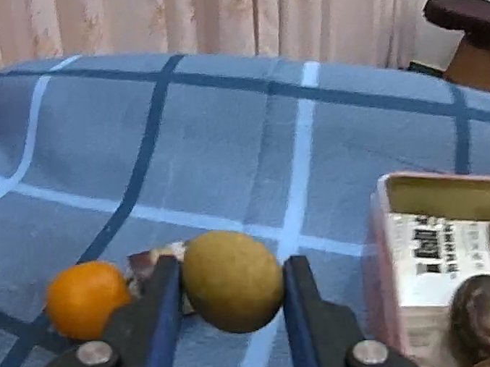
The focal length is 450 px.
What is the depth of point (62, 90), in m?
0.331
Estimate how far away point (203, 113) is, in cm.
30.3
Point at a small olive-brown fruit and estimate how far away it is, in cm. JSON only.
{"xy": [231, 280], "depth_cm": 10.7}
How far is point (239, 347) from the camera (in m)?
0.186
